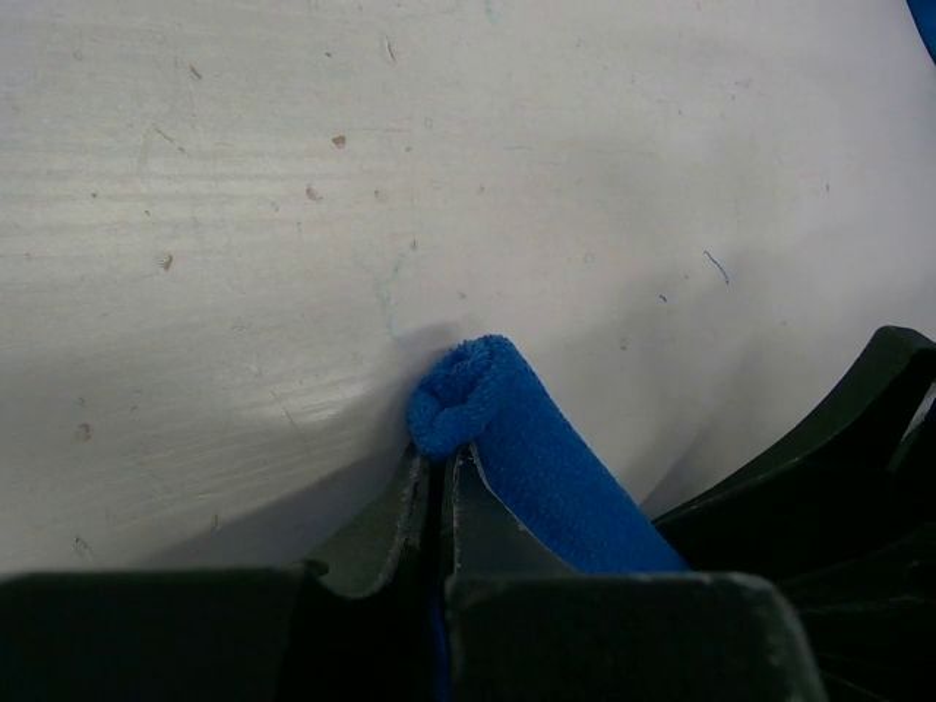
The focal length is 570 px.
sideways move to the blue cloth at pixel (483, 395): right 0.4 in
